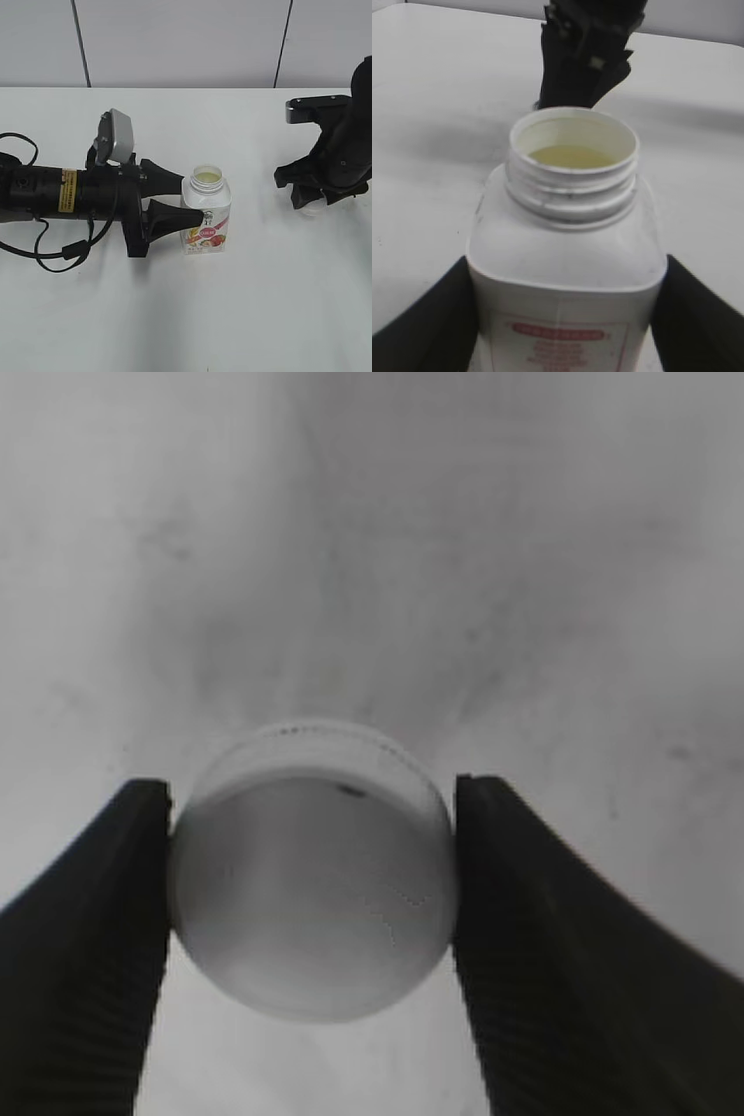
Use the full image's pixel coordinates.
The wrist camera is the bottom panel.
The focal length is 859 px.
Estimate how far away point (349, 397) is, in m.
0.130
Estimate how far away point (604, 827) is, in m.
0.141
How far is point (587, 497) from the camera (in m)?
0.132
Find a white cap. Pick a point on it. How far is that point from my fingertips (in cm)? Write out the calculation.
Where the fingertips would meet: at (315, 844), depth ≈ 12.1 cm
White cap: at (315, 865), depth ≈ 10.7 cm
Forward = object depth − fingertip depth = 10.7 − 12.1 = -1.4 cm
Right of the fingertips ≈ 0.0 cm
Down from the fingertips ≈ 0.0 cm
Straight-line distance = √(forward² + right² + down²) = √((-1.4)² + 0.0² + 0.0²) = 1.4 cm
